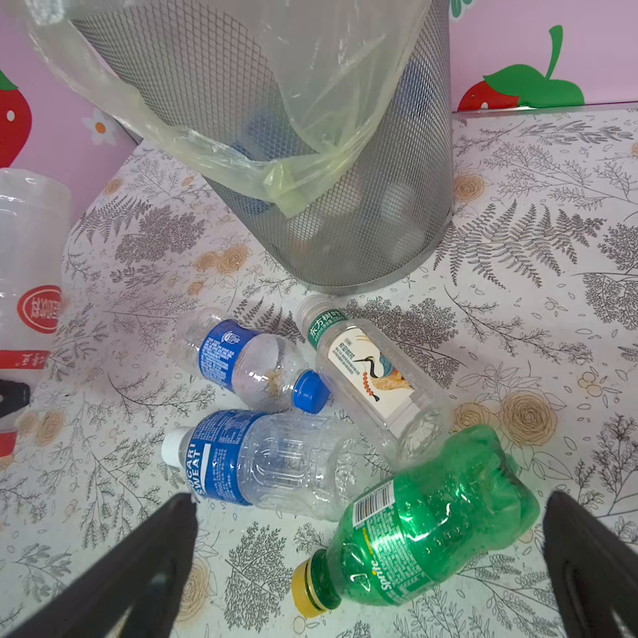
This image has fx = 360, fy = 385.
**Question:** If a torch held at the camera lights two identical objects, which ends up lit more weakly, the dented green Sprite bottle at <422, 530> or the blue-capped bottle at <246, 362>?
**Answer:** The blue-capped bottle

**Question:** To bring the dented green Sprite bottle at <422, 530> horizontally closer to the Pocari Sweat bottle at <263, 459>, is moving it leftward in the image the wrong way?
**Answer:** No

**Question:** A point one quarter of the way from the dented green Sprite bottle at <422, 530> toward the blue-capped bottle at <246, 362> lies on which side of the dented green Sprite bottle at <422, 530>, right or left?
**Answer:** Left

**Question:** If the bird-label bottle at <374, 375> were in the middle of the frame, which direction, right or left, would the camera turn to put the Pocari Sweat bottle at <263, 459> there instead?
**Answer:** Left

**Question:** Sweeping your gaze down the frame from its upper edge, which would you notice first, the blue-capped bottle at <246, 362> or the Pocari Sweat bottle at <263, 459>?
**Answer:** The blue-capped bottle

